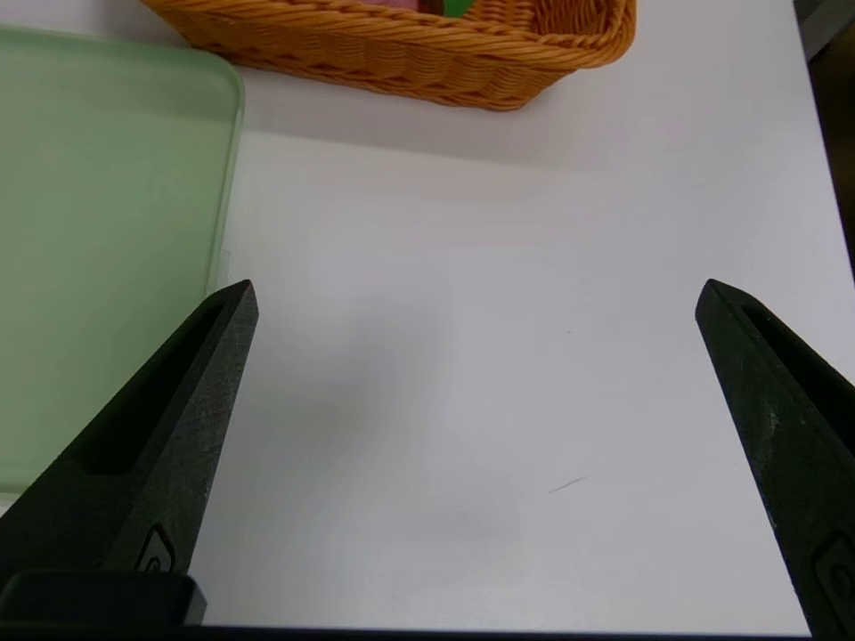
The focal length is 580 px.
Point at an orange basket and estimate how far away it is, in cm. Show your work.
Pixel: (403, 50)
Edges: (220, 55), (622, 55)
Size in the image = 622 - 220 = 402 px
Actual size ≈ 24.2 cm
Distance = focal length × actual size / size in the image = 580 × 24.2 / 402 = 34.9 cm
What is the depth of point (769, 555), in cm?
31.1
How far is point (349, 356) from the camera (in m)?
0.318
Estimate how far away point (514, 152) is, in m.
0.380
